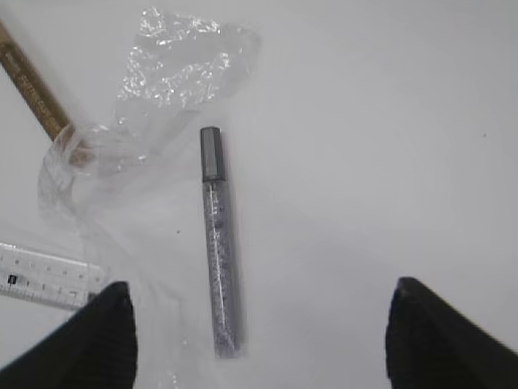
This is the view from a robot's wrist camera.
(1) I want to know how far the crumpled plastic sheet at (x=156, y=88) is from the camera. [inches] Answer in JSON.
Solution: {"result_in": 12.2}
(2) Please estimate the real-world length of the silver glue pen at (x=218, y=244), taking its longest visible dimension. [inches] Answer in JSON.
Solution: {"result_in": 5.1}
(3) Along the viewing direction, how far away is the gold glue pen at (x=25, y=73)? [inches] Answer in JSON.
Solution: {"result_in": 12.3}
